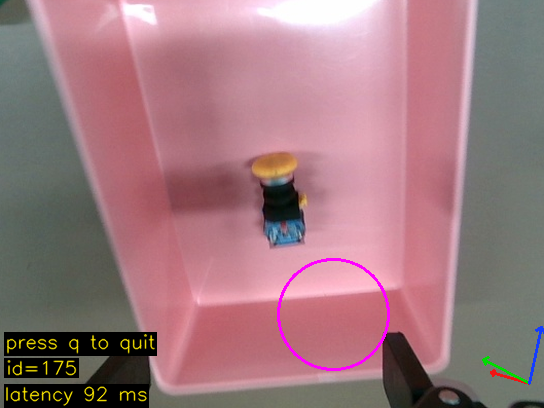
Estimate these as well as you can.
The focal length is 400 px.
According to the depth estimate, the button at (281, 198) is 337 mm from the camera.
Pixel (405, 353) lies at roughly 129 mm from the camera.
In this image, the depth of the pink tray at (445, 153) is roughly 259 mm.
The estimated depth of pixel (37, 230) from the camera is 391 mm.
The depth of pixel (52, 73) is 327 mm.
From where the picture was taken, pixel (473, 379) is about 456 mm away.
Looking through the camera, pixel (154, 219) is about 350 mm away.
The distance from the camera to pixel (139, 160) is 327 mm.
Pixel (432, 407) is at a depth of 100 mm.
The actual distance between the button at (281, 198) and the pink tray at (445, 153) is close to 136 mm.
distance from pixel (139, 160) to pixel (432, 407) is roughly 285 mm
